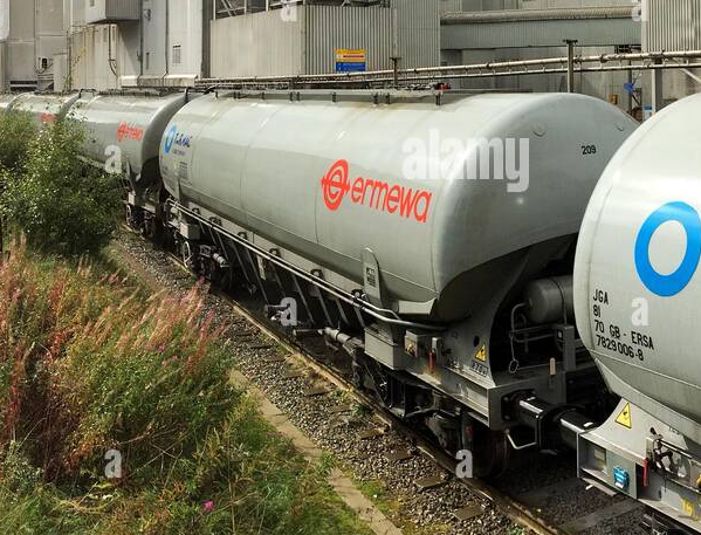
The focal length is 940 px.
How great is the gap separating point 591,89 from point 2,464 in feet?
93.0

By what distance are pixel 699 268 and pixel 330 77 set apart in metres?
12.2

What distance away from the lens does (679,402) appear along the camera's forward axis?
19.8 feet

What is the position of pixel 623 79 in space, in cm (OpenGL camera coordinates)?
(1029, 712, -3425)

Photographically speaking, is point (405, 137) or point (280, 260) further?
point (280, 260)

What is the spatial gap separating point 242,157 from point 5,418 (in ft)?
23.5

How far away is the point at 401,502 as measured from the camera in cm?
984

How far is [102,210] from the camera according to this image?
1771cm

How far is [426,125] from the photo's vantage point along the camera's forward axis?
9.91m

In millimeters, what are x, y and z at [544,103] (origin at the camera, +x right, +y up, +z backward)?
(1913, 1614, -9024)

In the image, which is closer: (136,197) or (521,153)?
(521,153)

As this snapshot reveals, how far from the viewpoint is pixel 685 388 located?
591 centimetres

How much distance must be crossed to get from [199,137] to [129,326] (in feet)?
24.6

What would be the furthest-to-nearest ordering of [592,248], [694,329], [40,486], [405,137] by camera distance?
[405,137]
[40,486]
[592,248]
[694,329]

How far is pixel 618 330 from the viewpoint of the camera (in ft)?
21.2

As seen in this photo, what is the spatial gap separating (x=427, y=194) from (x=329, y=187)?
2658 mm

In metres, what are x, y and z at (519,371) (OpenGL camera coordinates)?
(1.69, -1.03, -9.29)

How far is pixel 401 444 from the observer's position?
11.2 m

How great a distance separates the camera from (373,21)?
106 feet

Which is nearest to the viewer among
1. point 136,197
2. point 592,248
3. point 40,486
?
point 592,248

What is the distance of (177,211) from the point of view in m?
20.4

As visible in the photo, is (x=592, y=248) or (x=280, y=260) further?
(x=280, y=260)

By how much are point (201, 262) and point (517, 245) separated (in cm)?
1160
